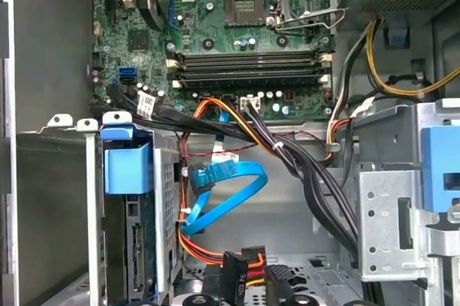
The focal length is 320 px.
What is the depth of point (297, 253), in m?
0.34
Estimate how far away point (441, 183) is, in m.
0.17
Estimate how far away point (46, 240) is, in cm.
23.8
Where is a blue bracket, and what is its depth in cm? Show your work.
Position in the image: (453, 159)
Edges: (452, 126), (452, 203)
Span in pixels = 203 - 126 = 77 px
Physical span ≈ 4.1 cm
Depth = focal length × physical span / span in pixels = 320 × 4.1 / 77 = 17.0 cm
